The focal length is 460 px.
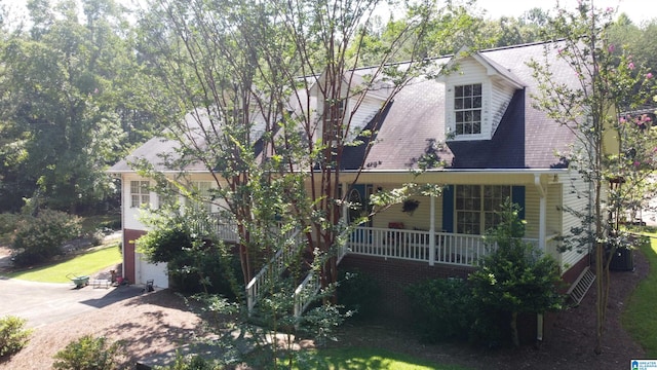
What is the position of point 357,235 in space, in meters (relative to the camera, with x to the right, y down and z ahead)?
(0.88, 1.52, 13.78)

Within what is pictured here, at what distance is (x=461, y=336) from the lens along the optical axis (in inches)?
408

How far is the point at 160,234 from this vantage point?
15.3 meters

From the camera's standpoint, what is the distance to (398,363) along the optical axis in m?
9.20

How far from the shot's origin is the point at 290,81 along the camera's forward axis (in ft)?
39.5

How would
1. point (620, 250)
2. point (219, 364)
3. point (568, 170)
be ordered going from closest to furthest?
point (219, 364)
point (568, 170)
point (620, 250)

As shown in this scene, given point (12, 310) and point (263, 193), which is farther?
point (12, 310)

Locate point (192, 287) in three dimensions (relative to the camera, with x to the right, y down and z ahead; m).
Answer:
(-4.82, 3.62, 16.27)

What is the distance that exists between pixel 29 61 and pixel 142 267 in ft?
67.2

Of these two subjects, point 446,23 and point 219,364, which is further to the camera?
point 446,23

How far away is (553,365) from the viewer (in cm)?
918

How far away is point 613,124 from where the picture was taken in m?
9.26

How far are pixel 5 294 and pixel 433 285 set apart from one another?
1890cm

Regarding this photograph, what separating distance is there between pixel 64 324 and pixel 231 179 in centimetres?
654

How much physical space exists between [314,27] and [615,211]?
7.76 metres

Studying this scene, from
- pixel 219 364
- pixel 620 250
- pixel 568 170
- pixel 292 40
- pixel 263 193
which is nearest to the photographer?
pixel 263 193

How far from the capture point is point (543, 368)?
9.05 meters

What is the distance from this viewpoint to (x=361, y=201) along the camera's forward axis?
49.2ft

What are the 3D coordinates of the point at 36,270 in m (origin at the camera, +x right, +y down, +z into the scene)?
(-16.30, 4.78, 25.64)

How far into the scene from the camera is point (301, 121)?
11719mm

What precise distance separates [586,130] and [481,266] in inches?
139

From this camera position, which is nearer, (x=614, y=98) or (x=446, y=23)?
(x=614, y=98)

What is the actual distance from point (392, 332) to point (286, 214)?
5345mm
